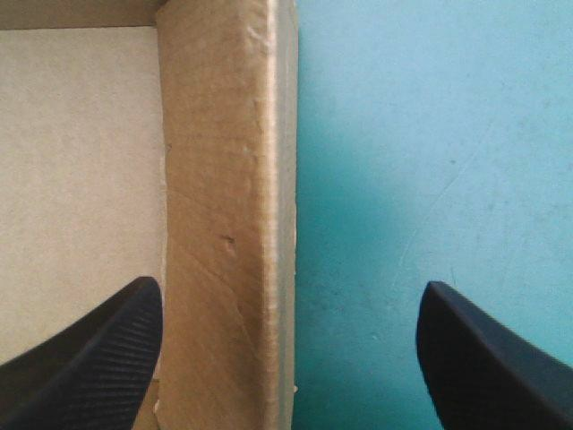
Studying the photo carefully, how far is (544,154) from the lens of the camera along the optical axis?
0.203 metres

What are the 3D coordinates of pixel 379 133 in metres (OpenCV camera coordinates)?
(0.044, -0.029, 0.208)

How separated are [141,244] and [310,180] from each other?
3.59 inches

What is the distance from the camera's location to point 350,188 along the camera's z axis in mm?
213

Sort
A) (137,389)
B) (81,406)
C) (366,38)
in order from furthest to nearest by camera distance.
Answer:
(366,38), (137,389), (81,406)

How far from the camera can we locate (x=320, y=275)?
219 mm

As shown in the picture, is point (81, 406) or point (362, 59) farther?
point (362, 59)

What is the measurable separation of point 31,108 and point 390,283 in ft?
0.644

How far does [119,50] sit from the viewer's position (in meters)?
0.213

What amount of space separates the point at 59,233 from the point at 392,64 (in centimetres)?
18.4

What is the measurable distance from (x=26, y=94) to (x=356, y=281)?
0.613 ft

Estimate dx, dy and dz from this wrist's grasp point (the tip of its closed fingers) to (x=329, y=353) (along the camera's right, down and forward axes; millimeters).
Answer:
(21, 48, 101)

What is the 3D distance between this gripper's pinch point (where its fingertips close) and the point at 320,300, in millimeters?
102

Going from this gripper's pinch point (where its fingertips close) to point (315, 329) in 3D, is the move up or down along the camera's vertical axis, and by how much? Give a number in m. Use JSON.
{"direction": "down", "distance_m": 0.036}

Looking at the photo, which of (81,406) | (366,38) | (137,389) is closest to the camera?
(81,406)

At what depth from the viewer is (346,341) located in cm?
22.2

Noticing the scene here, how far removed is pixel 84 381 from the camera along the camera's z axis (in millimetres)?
79

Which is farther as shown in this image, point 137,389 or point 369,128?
point 369,128

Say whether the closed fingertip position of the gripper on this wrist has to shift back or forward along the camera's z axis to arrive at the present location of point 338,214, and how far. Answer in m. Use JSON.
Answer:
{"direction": "forward", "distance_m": 0.092}

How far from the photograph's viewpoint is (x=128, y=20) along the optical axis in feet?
0.668

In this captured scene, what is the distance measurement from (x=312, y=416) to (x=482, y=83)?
0.181m

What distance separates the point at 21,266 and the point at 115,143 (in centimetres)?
8.3

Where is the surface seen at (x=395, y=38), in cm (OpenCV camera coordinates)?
(5.0, -7.0, 20.2)

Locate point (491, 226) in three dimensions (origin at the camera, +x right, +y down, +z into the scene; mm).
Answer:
(97, 15, 209)

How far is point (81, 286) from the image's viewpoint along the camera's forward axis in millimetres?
229

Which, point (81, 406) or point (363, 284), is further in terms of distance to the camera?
point (363, 284)

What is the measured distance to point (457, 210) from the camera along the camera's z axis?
0.687 ft
